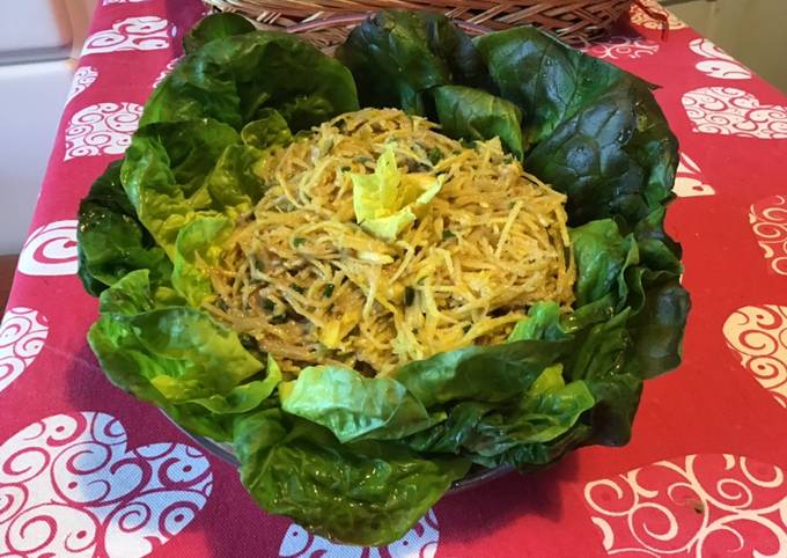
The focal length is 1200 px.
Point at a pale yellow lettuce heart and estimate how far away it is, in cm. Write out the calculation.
Location: (391, 197)
Opposite edges: (355, 218), (441, 177)
Size in the image = √((441 − 355)² + (218 − 177)²) = 95 px
Physical size ≈ 5.0 cm
Depth = focal length × physical size ÷ size in the image = 1200 × 5.0 ÷ 95 = 63.2 cm
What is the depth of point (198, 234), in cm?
65.1
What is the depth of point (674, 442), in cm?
64.9
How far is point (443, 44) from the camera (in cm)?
73.0
